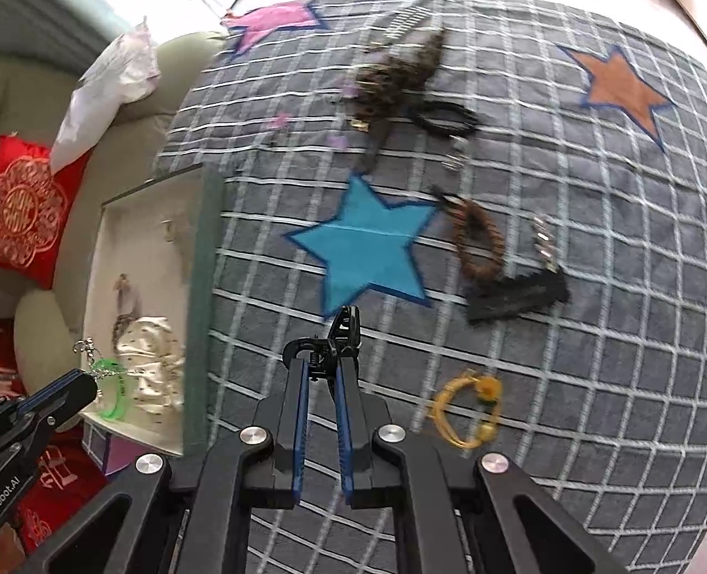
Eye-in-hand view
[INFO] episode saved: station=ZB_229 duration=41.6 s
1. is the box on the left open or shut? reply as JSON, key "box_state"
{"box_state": "open"}
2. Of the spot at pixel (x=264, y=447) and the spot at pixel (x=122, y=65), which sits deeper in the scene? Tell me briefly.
The spot at pixel (x=122, y=65).
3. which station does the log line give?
ZB_229
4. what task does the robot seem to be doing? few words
tidying hair accessories into a box
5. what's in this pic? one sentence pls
A robot gripper is over a grey checked cloth with star patches, with hair ties and other small accessories scattered on it and an open box at the left.
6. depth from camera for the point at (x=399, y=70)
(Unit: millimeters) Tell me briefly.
Around 244 mm.
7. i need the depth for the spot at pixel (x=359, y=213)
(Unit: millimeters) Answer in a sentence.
It's roughly 278 mm from the lens.
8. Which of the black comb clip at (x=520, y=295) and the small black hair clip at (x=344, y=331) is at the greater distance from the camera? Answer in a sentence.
I'd go with the black comb clip.
